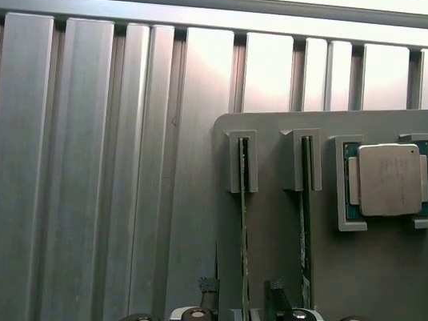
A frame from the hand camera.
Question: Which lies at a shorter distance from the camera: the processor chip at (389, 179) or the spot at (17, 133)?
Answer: The processor chip at (389, 179) is nearer.

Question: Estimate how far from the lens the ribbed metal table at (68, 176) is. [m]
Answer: Approximately 0.210 m.

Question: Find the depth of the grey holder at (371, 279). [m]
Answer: The depth is 0.194 m.

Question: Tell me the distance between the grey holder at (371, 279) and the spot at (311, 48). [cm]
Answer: About 15.7 cm apart.

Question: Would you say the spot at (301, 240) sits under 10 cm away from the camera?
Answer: no

